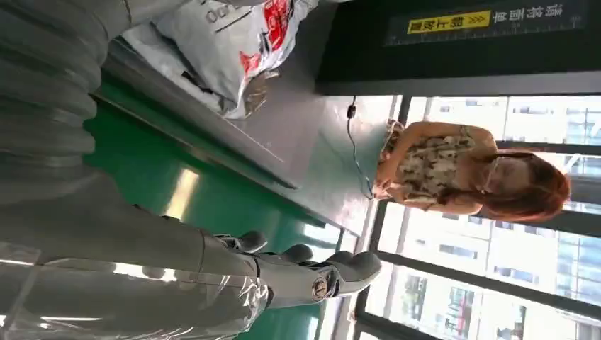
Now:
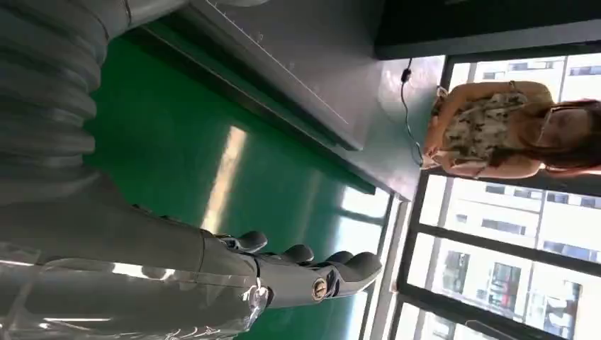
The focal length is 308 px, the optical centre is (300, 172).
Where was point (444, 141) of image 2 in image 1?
[397, 174]
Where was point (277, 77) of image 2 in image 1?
[195, 115]
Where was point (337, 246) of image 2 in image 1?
hidden
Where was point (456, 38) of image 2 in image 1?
[398, 80]
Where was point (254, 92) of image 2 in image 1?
[171, 129]
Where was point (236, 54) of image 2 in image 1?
[141, 90]
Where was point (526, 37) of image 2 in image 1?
[460, 85]
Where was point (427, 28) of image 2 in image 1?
[368, 68]
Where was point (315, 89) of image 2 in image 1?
[243, 128]
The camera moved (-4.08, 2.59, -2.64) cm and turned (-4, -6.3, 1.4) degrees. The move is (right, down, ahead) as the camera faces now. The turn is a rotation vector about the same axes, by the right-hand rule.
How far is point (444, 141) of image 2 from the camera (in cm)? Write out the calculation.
In image 1: (397, 174)
Lens distortion: small
With the camera's turn undone = (397, 174) rotated by (4, 6.3, -1.4) degrees = (436, 149)
Shift in x = 436 - 444 = -8 px, too small to triangulate
Depth ≈ 108.4 cm
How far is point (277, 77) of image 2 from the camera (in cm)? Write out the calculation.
In image 1: (195, 115)
Lens distortion: small
With the camera's turn undone = (195, 115) rotated by (4, 6.3, -1.4) degrees = (229, 97)
Shift in x = 229 - 277 = -48 px
Pixels from centre = 229 - 300 = -71 px
Depth = (focal length * move right - pixels from centre * move ahead) / shift = (308 * (-4.08) - (-71) * (-2.64)) / (-48) = (-1256.64 - 187.44) / (-48) = -1444.08 / (-48) = 30.1 cm
